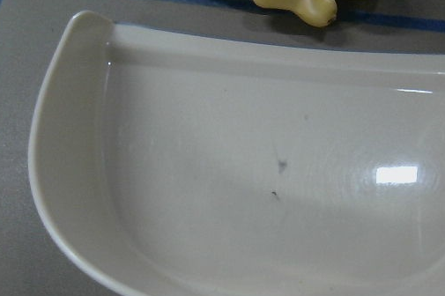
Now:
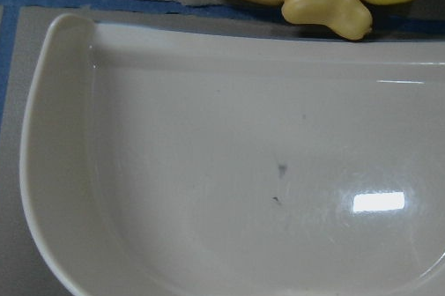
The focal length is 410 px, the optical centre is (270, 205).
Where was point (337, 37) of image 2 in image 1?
[305, 25]
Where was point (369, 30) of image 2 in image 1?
[334, 17]
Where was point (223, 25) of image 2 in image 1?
[198, 10]
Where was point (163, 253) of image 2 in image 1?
[107, 204]
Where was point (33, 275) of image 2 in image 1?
out of view
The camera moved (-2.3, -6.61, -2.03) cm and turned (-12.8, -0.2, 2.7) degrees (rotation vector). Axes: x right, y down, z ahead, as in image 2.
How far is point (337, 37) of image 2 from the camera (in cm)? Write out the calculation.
In image 1: (305, 25)
Lens distortion: small
Without the rotation = (305, 25) rotated by (12.8, 0.2, -2.7) degrees = (299, -100)
Parallax in y = -100 - 37 = -137 px
Pixels from centre = -100 - 205 = -305 px
Depth = (focal length * move down - pixels from centre * move ahead) / parallax = (410 * (-6.61) - (-305) * (-2.03)) / (-137) = (-2710.1 - 619.15) / (-137) = -3329.25 / (-137) = 24.3 cm
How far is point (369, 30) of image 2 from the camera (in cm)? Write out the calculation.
In image 1: (334, 17)
Lens distortion: small
Without the rotation = (334, 17) rotated by (12.8, 0.2, -2.7) degrees = (332, -112)
Parallax in y = -112 - 30 = -142 px
Pixels from centre = -112 - 205 = -317 px
Depth = (focal length * move down - pixels from centre * move ahead) / parallax = (410 * (-6.61) - (-317) * (-2.03)) / (-142) = (-2710.1 - 643.51) / (-142) = -3353.61 / (-142) = 23.6 cm
